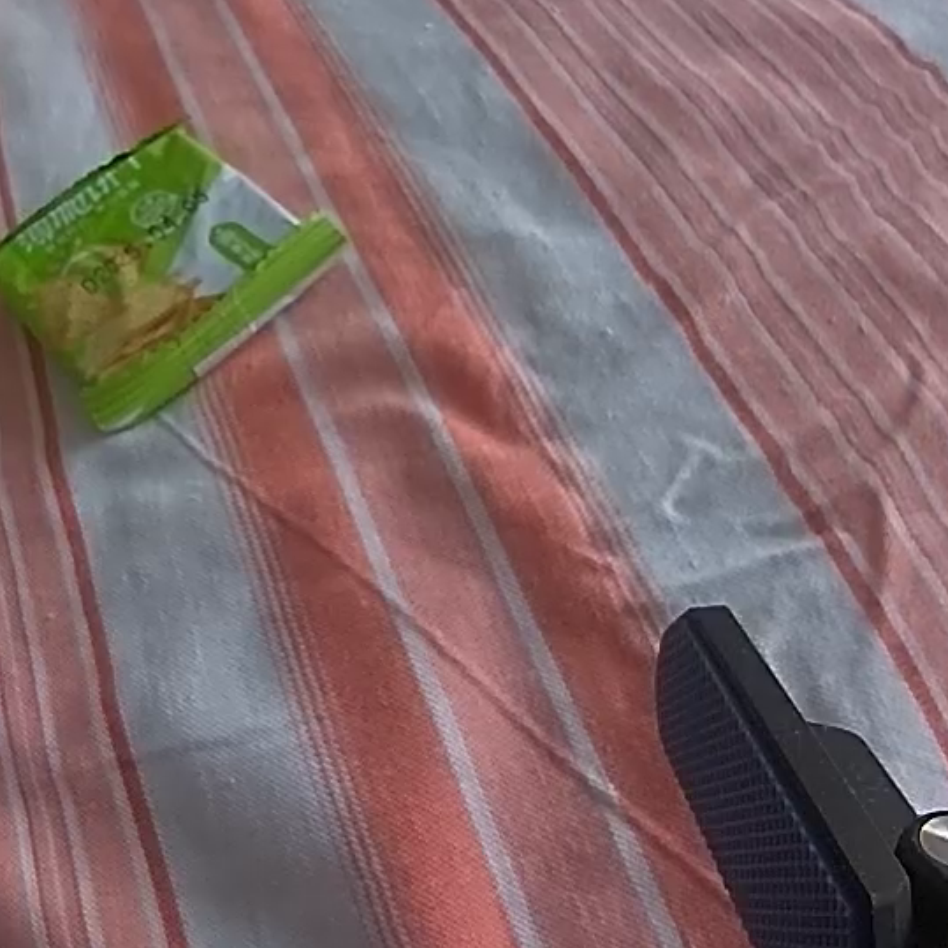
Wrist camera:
Operator: Planning a pinch grasp: is the green crinkled snack packet at x=153, y=294 narrower than the 3 cm finger gap?
Robot: nope
Operator: Distance from the green crinkled snack packet at x=153, y=294 to the striped desk at x=769, y=48?
Robot: roughly 14.1 cm
